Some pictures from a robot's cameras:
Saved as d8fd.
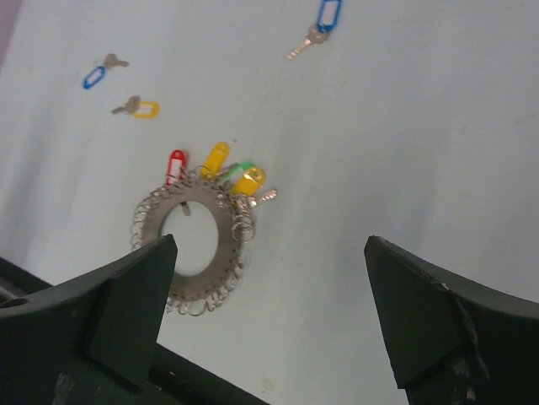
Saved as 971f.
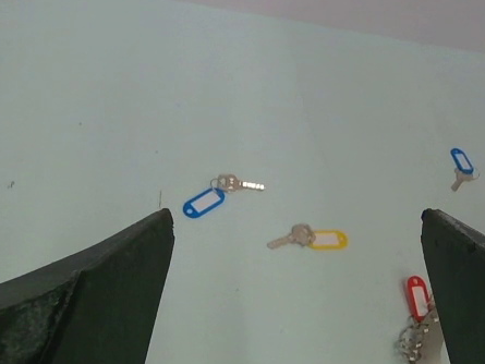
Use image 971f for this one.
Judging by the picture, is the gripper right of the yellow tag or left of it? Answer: left
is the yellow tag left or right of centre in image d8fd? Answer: left
